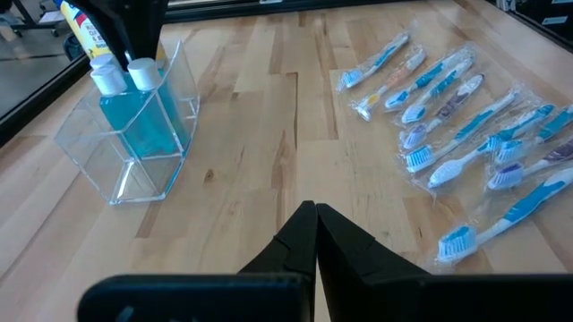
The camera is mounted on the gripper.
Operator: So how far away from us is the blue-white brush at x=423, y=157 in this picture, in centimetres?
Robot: That's 25.4 centimetres.
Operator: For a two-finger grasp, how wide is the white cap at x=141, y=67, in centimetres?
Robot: Best guess: 2.2 centimetres.
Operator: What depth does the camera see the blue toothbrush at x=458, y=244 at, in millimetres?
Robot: Around 191 millimetres.
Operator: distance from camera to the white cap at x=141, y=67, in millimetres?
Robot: The white cap at x=141, y=67 sits about 248 millimetres away.
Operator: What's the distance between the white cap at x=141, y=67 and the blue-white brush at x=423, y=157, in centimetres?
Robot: They're about 25.6 centimetres apart.
